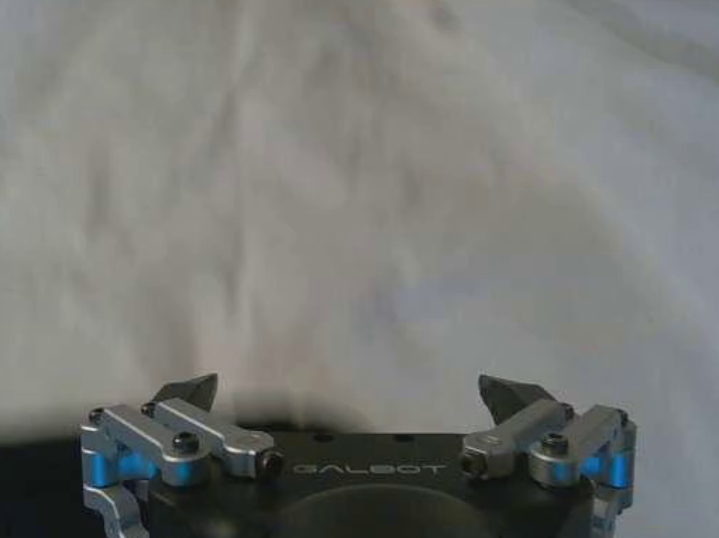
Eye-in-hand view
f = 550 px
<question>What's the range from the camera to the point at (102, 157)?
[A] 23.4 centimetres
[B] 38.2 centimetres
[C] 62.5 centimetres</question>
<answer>[C]</answer>
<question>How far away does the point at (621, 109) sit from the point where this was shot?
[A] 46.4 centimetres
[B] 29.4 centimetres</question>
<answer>[A]</answer>
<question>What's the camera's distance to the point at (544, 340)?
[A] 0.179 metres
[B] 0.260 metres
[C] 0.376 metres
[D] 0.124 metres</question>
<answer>[C]</answer>
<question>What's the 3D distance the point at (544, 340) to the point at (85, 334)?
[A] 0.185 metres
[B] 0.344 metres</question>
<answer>[B]</answer>
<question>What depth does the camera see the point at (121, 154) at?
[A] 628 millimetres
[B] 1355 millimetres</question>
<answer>[A]</answer>
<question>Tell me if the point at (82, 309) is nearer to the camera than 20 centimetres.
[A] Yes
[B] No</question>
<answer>[B]</answer>
